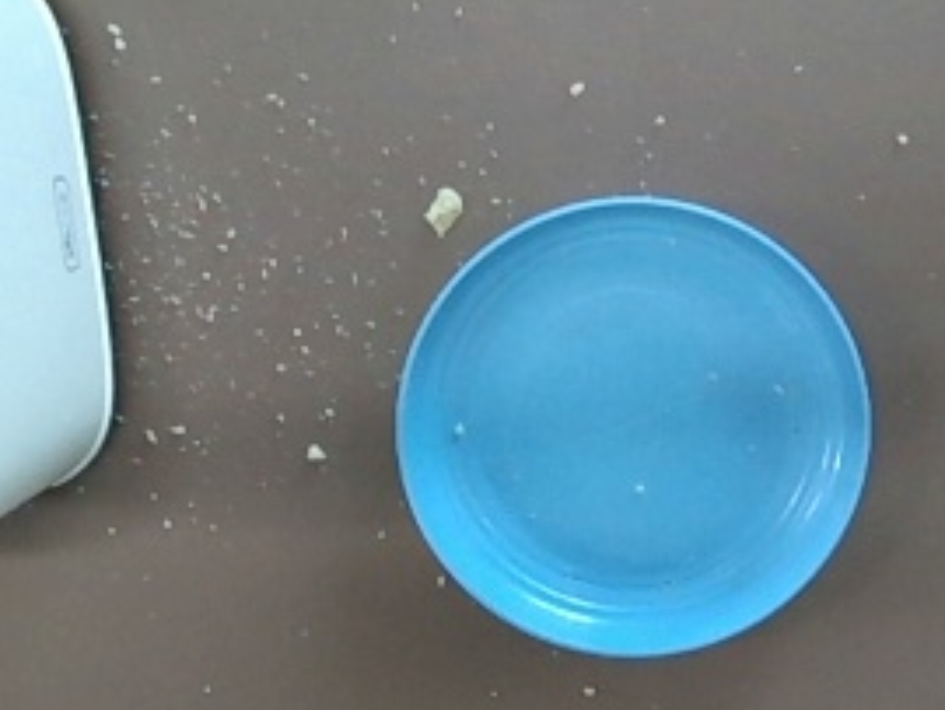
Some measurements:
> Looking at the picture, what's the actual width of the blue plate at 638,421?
19.9cm
